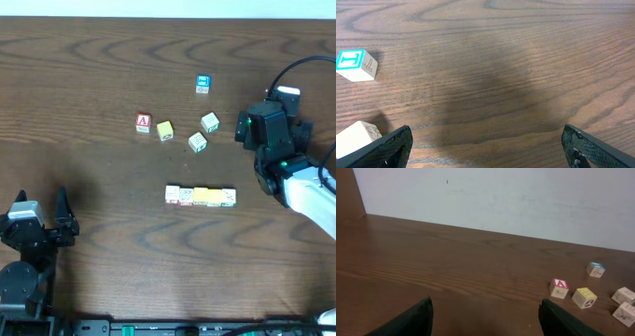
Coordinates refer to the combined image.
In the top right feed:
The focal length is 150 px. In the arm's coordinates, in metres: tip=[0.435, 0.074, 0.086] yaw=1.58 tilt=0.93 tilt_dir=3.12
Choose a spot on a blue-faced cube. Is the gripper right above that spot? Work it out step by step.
Blue-faced cube: at (355, 65)
Where the gripper would land: (480, 151)
Gap right in the image ~ -0.156 m
Gap up in the image ~ 0.089 m
Image right, in the arm's axes = (cos(yaw), sin(yaw)) = (cos(1.58), sin(1.58)) = (-0.009, 1.000)
Image up, in the arm's axes = (-sin(yaw), cos(yaw)) = (-1.000, -0.009)
Move = gap right * image right + gap up * image up = -0.156 * (-0.009, 1.000) + 0.089 * (-1.000, -0.009) = (-0.088, -0.157) m
New position = tip + move = (0.435, 0.074) + (-0.088, -0.157) = (0.347, -0.083) m
Distance to move = sqrt((-0.088)**2 + (-0.157)**2) = 0.180 m
Lined up (within 0.02 m)? 0.180 >= 0.02, so no
